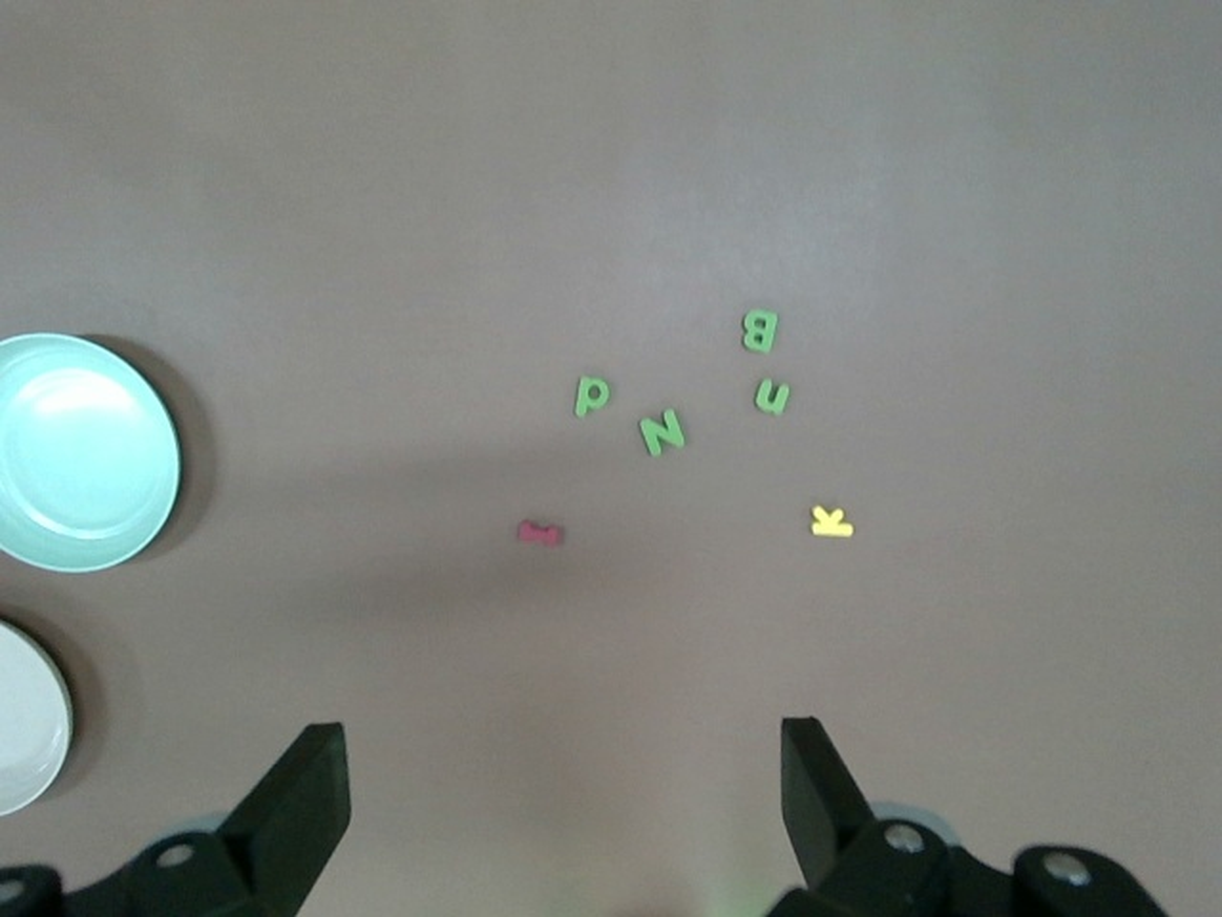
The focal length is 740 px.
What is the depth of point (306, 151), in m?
0.56
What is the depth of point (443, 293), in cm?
58.0
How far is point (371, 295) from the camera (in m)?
0.58
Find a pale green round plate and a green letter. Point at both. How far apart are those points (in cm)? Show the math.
Pale green round plate: at (90, 467), depth ≈ 59.3 cm
Green letter: at (655, 434), depth ≈ 58.9 cm
Offset in the image plane ≈ 45.8 cm
Depth offset = 59.3 − 58.9 = 0.4 cm
Straight-line distance = √(offset in the image plane² + depth offset²) = √(45.8² + 0.4²) = 45.8 cm
